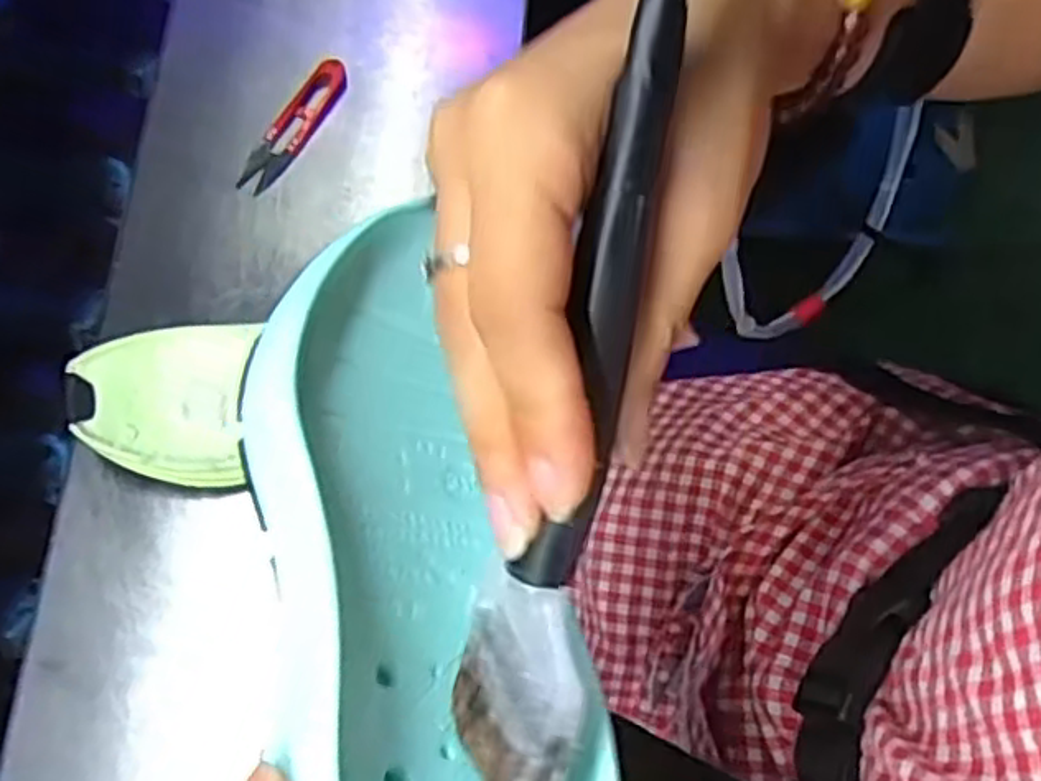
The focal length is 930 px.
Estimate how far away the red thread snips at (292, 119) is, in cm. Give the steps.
Edges: (335, 58), (239, 188)
Real size ≈ 10.2 cm
Size in pixels = √((335 − 239)² + (188 − 58)²) = 162 px
Distance from the camera = focal length × real size ÷ size in pixels = 930 × 10.2 ÷ 162 = 58.6 cm
